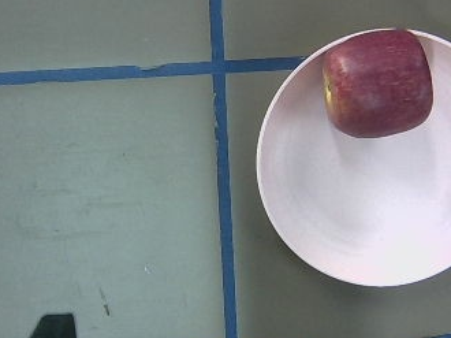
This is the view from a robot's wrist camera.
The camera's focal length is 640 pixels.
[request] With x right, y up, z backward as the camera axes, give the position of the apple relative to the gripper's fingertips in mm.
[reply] (91, 105, -266)
